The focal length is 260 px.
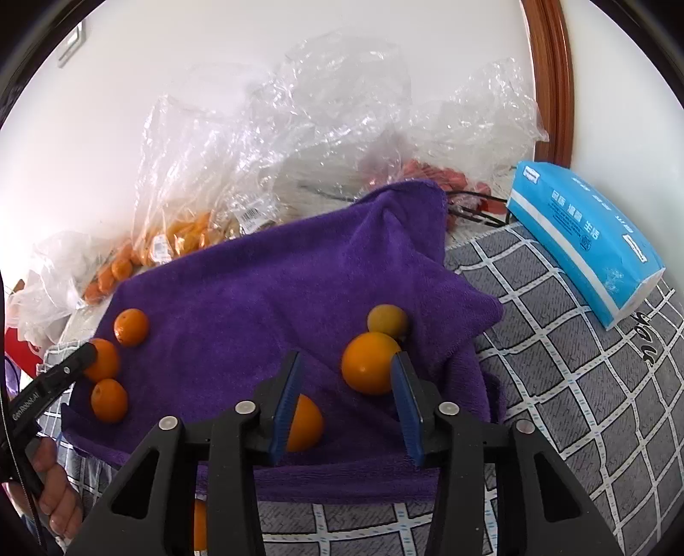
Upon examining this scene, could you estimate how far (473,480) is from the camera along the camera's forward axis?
0.149ft

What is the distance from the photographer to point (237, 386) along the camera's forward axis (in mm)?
161

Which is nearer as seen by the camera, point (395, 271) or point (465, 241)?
point (395, 271)

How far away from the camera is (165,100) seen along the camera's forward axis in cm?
17.8

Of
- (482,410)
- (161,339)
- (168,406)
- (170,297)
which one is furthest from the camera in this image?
(170,297)

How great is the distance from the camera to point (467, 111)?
0.832 ft

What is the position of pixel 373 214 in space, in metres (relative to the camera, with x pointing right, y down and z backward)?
(0.022, -0.065, -0.215)

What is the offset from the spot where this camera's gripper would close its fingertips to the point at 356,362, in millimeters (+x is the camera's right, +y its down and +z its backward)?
(4, -1, -2)

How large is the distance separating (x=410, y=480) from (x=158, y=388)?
0.657 ft

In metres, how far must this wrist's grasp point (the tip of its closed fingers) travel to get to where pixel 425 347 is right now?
0.04

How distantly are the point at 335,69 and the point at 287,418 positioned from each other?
0.22m

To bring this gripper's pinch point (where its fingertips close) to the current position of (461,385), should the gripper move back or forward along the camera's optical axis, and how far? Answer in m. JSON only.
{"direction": "back", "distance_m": 0.020}

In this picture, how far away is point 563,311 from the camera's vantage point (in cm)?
13.8

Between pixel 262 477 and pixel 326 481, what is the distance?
1.14 inches

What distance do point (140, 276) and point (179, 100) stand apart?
205 millimetres

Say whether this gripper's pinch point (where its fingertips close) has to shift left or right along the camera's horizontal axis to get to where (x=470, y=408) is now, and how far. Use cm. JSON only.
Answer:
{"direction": "right", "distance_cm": 5.3}

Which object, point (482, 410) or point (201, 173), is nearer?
point (482, 410)

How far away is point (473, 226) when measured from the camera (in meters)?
0.23

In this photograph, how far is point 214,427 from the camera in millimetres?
61

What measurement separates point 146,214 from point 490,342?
428 mm

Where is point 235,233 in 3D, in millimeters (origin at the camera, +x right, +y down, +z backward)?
(-123, -64, -267)

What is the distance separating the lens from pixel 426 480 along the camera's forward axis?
0.09 meters

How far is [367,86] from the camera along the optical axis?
16.0cm

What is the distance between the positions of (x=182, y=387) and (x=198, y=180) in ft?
0.84

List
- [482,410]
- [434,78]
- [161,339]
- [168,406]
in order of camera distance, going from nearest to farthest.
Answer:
[482,410]
[168,406]
[161,339]
[434,78]

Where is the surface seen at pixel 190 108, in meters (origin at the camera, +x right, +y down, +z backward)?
(-0.176, -0.206, -0.202)

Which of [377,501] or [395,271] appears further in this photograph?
[395,271]
